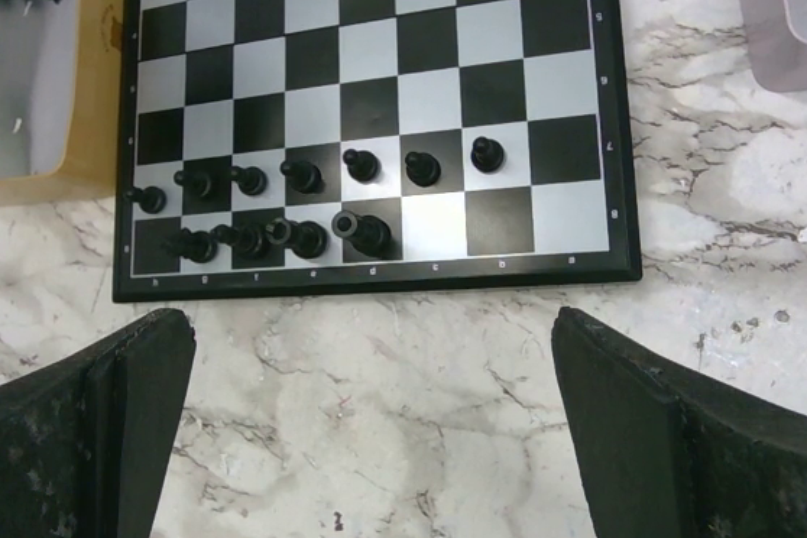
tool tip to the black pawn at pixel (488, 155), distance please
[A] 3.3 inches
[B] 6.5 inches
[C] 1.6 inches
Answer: [B]
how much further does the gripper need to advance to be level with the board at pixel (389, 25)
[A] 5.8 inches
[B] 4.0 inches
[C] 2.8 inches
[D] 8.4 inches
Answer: [D]
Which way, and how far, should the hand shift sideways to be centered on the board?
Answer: 0.2 inches to the right
